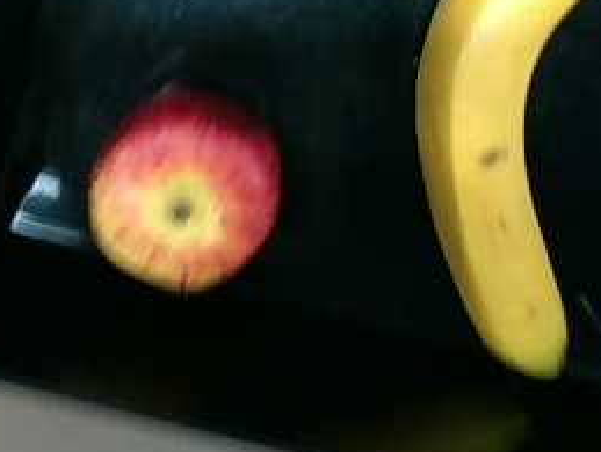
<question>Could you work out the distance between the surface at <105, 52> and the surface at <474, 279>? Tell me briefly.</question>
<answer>Around 16.7 cm.</answer>
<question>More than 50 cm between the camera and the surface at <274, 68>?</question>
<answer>No</answer>
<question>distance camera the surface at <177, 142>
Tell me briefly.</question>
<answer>Estimated at 29.7 cm.</answer>
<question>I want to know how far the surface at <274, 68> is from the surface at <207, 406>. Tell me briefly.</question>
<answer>I'd say 13.1 cm.</answer>
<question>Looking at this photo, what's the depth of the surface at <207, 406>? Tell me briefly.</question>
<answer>Approximately 31.0 cm.</answer>
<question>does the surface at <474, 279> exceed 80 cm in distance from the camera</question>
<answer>No</answer>
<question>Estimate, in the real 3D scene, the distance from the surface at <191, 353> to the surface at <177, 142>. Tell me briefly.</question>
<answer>Around 8.4 cm.</answer>
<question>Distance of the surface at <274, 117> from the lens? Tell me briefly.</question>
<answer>Roughly 35.6 cm from the viewpoint.</answer>
